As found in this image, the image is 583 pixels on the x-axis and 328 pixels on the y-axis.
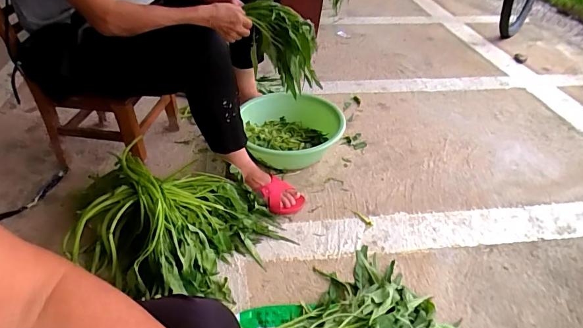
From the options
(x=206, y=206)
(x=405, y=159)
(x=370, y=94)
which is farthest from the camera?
(x=370, y=94)

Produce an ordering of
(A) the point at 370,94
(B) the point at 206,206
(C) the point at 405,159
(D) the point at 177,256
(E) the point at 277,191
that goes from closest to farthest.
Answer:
(D) the point at 177,256 → (B) the point at 206,206 → (E) the point at 277,191 → (C) the point at 405,159 → (A) the point at 370,94

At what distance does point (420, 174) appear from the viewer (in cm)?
117.9

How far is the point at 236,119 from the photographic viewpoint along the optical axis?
0.913 m

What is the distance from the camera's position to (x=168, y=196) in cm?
92.5

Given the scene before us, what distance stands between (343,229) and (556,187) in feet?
2.306

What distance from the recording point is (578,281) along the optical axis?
94.1 centimetres

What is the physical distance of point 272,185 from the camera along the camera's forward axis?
3.515 ft

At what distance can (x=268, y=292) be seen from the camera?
2.863 feet

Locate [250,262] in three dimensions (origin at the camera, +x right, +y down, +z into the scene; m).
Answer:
(-0.102, 0.247, 0.935)

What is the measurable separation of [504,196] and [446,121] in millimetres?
398

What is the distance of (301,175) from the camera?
3.895ft

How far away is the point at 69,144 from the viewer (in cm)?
123.4

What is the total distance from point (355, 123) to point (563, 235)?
71.6cm

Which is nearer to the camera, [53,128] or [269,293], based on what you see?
[269,293]

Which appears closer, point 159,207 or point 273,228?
point 159,207

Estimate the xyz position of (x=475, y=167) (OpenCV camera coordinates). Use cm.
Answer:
(58.8, 1.1, 122.3)

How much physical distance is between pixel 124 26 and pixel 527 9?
2.379 metres

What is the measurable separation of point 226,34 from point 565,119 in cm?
134.8

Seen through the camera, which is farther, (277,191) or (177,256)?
(277,191)

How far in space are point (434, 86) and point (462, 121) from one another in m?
0.281

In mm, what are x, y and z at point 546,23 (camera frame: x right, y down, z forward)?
(1490, -820, 2272)

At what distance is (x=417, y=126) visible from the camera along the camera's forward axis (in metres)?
1.395
